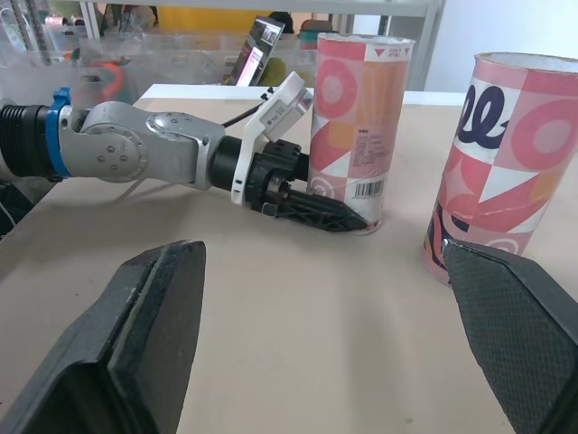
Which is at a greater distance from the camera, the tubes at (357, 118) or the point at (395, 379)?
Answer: tubes at (357, 118)
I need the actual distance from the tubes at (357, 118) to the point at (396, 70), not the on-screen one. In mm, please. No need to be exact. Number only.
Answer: 40
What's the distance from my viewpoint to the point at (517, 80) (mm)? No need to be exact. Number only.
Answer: 179
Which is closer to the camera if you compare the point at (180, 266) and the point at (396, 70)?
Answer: point at (180, 266)
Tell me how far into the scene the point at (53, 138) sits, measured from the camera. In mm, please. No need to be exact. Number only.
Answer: 277
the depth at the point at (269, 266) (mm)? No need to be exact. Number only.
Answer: 264
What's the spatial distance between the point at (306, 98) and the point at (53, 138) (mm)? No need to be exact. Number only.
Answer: 201
